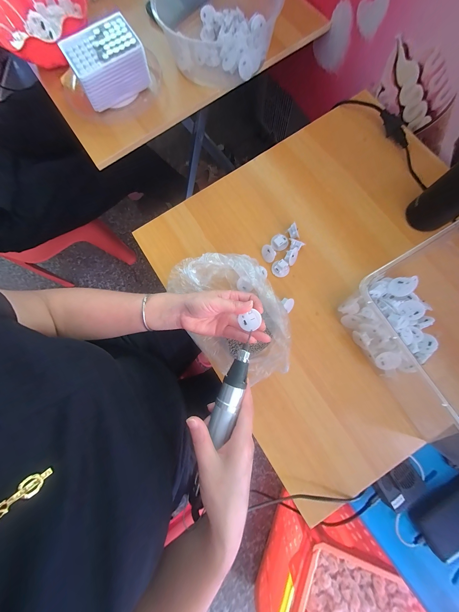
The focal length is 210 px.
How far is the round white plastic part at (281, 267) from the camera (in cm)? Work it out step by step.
Endpoints: (281, 259), (281, 278)
True span ≈ 3.4 cm
Apparent span = 278 − 259 = 19 px
Depth = focal length × true span ÷ apparent span = 210 × 3.4 ÷ 19 = 37.6 cm
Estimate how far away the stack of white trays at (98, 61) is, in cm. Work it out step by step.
Endpoints: (90, 25), (132, 101)
True span ≈ 16.8 cm
Apparent span = √((132 − 90)² + (101 − 25)²) = 87 px
Depth = focal length × true span ÷ apparent span = 210 × 16.8 ÷ 87 = 40.6 cm
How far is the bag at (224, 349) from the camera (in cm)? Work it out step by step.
Endpoints: (203, 254), (266, 378)
True span ≈ 23.4 cm
Apparent span = √((266 − 203)² + (378 − 254)²) = 139 px
Depth = focal length × true span ÷ apparent span = 210 × 23.4 ÷ 139 = 35.4 cm
